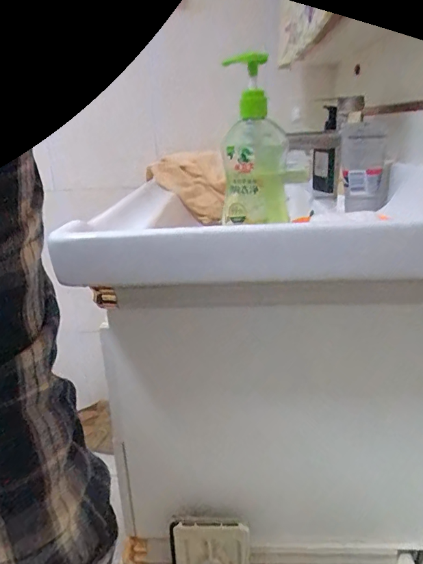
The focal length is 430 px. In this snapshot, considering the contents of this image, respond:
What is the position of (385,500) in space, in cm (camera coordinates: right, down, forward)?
(24.8, 31.1, 61.0)

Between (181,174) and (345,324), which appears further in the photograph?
(181,174)

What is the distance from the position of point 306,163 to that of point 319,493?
2.334 ft

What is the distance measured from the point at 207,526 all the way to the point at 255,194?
1.488 feet

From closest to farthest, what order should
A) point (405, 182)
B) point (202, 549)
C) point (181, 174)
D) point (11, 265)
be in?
point (11, 265) → point (202, 549) → point (405, 182) → point (181, 174)

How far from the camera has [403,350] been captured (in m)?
0.550

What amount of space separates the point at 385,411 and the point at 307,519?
0.675ft

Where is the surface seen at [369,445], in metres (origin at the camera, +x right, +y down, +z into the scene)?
(0.221, 0.229, 0.601)

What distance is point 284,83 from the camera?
1.030m

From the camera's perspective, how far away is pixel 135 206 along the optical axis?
95.8cm

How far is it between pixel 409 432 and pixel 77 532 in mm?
463

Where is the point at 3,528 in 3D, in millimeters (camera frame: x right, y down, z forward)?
(-116, 137, 237)

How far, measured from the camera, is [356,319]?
55.6 cm

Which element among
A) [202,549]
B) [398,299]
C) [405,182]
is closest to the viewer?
[398,299]

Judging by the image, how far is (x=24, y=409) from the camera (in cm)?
23.6

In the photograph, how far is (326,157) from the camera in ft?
2.760

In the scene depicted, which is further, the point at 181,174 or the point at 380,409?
the point at 181,174

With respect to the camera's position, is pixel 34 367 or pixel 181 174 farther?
pixel 181 174

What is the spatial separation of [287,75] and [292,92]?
0.048 m

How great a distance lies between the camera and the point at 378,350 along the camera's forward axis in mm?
562

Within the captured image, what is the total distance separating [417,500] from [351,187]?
45.8cm

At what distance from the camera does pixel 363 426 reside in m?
0.596

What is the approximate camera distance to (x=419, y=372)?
0.545 meters
